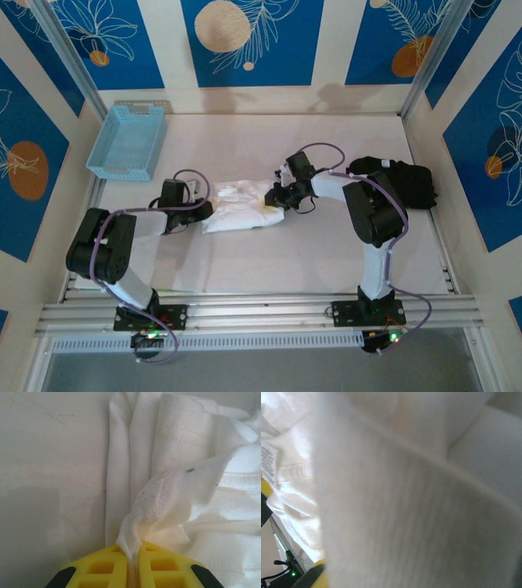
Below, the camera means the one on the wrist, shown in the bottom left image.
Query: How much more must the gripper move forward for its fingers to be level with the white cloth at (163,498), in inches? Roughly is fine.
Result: About 1 inch.
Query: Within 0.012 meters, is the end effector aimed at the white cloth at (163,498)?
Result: no
